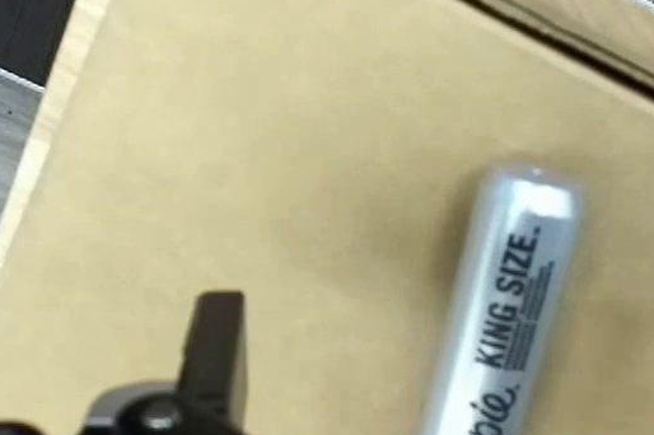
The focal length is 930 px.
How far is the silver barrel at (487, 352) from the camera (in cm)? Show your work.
Real size ≈ 1.9 cm
Opposite edges: (443, 341), (538, 365)
Size in pixels = sqrt((538 - 443)^2 + (365 - 341)^2) = 98 px
Depth = focal length * real size / size in pixels = 930 * 1.9 / 98 = 18.0 cm
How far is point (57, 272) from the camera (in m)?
0.200
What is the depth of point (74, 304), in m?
0.202
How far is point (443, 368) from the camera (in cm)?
19.1
